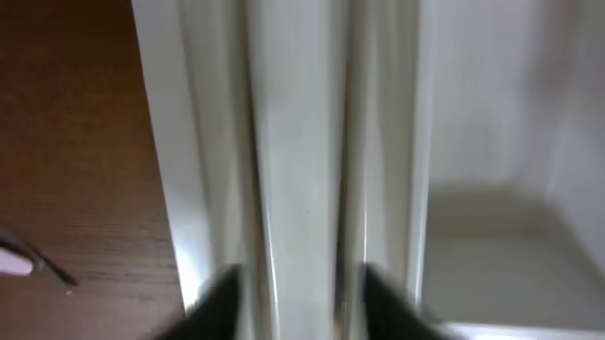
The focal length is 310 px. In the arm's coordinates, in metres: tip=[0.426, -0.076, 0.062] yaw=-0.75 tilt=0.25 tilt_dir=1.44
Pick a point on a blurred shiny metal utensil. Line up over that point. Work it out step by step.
Blurred shiny metal utensil: at (16, 263)
Going straight down, the gripper lands at: (320, 206)
Error right in the image ~ -0.196 m
Error up in the image ~ -0.053 m
Image right, in the arm's axes = (cos(yaw), sin(yaw)) = (cos(-0.75), sin(-0.75)) = (0.732, -0.682)
Image up, in the arm's axes = (-sin(yaw), cos(yaw)) = (0.682, 0.732)
Move = error right * image right + error up * image up = -0.196 * (0.732, -0.682) + (-0.053) * (0.682, 0.732) = (-0.180, 0.095) m
Goal = tip + move = (0.426, -0.076) + (-0.180, 0.095) = (0.246, 0.019) m
Distance to move = sqrt((-0.180)**2 + 0.095**2) = 0.204 m
Lined up already (within 0.02 m)? 0.204 >= 0.02, so no
